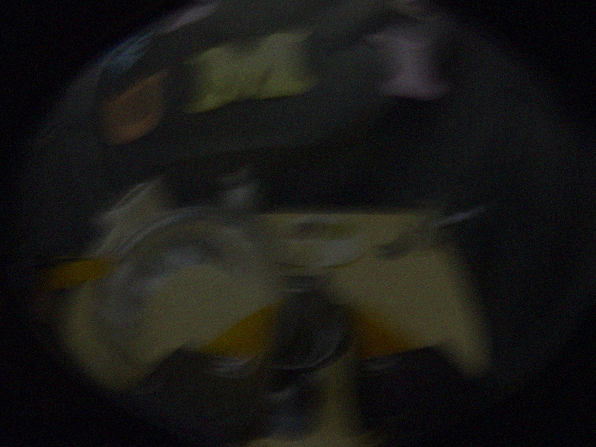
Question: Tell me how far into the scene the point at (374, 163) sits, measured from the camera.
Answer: 0.566m

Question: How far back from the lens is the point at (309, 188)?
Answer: 0.644m

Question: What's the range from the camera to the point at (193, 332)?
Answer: 0.167m

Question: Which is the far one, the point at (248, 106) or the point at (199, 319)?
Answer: the point at (248, 106)

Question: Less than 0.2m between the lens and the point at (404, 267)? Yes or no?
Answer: no

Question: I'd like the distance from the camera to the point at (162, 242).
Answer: 0.246m

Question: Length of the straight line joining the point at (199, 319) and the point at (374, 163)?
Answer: 0.616m

